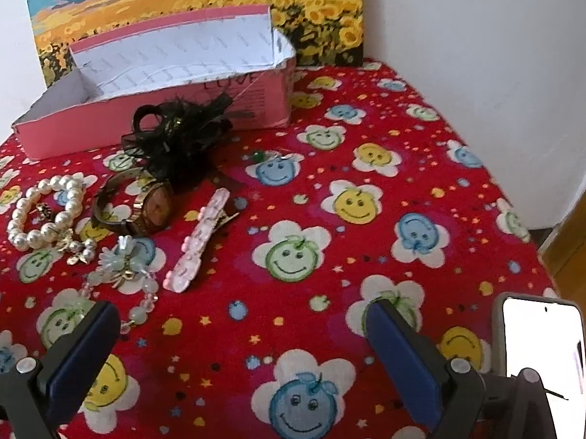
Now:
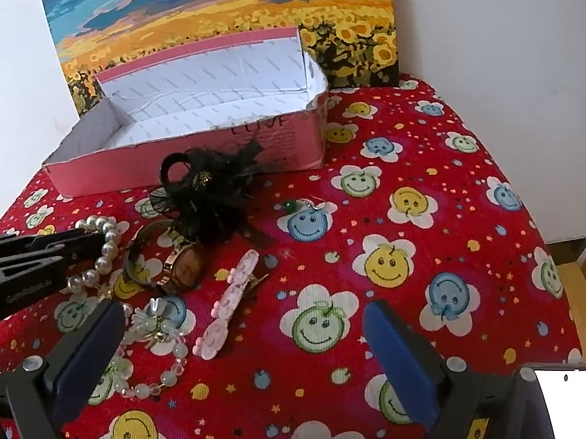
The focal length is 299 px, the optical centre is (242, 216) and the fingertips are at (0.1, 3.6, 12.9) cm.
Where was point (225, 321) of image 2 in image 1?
[197, 252]
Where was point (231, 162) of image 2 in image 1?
[203, 111]
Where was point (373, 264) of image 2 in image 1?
[341, 204]
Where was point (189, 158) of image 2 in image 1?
[162, 110]
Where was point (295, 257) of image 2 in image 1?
[264, 199]
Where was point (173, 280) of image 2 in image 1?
[143, 217]
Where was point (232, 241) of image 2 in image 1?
[201, 187]
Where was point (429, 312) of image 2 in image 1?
[401, 246]
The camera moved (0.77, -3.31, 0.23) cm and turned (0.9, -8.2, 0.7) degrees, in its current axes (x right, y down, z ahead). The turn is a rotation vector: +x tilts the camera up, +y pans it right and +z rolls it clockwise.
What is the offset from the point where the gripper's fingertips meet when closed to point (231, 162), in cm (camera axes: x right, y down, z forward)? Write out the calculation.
Match in image 1: (203, 111)
Lens distortion: too large to triangulate
Depth by eye ~ 19.5 cm
Right of the camera = (x - centre x) * depth / focal length = (231 - 242) * 19.5 / 299 = -0.7 cm
Down from the camera = (y - centre y) * depth / focal length = (162 - 216) * 19.5 / 299 = -3.5 cm
From the fingertips = (right, down, depth) - fingertips = (-0.7, -3.5, 19.5) - (0.1, 3.6, 12.9) = (-0.8, -7.1, 6.6) cm
Between the fingers? no
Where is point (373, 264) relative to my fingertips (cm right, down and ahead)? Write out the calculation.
Match in image 1: (341, 204)
Lens distortion: too large to triangulate
Depth by eye ~ 15.8 cm
Right of the camera ~ 7.5 cm
Down from the camera ~ 2.7 cm
From the fingertips = (right, down, depth) - fingertips = (7.5, 2.7, 15.8) - (0.1, 3.6, 12.9) = (7.4, -0.9, 2.9) cm
Between the fingers? no
